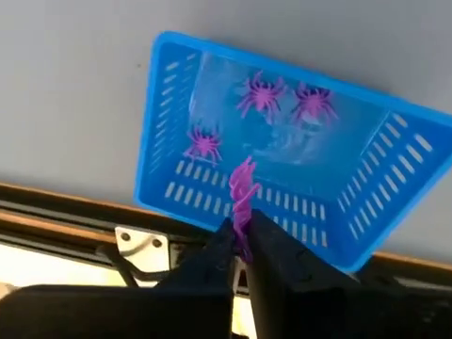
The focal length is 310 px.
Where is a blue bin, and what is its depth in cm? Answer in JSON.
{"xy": [176, 113], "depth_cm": 20.4}
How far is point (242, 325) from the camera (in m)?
0.322
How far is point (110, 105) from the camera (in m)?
0.234
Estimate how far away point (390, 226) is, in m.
0.169
